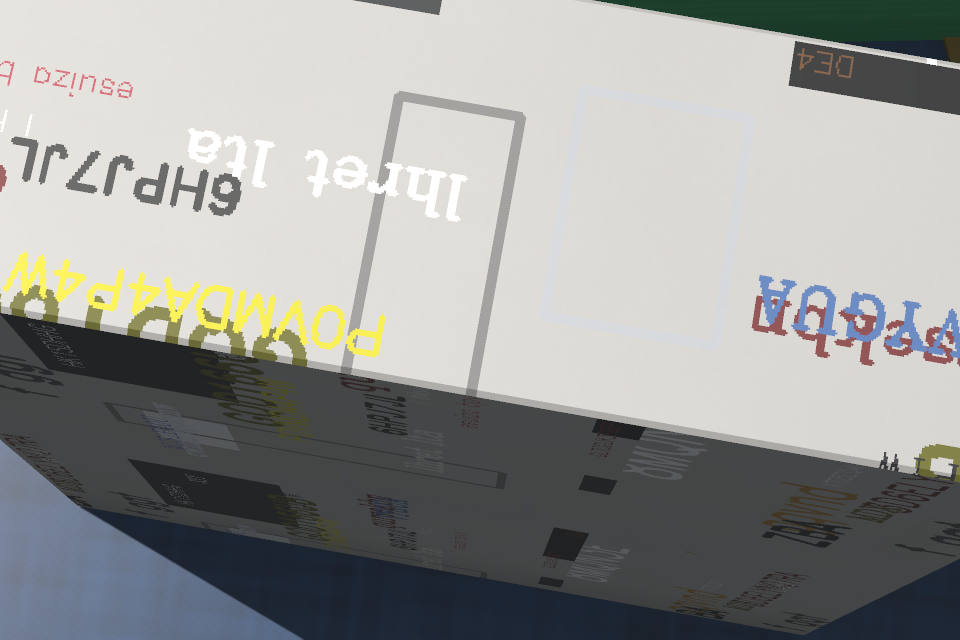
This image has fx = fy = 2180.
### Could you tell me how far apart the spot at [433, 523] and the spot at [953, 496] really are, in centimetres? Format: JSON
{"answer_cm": 14.7}

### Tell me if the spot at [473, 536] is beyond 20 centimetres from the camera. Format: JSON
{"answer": true}

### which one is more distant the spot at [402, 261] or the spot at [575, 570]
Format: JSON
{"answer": "spot at [575, 570]"}

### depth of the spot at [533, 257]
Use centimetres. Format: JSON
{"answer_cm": 29.6}

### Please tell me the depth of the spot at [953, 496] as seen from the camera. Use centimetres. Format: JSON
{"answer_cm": 30.2}

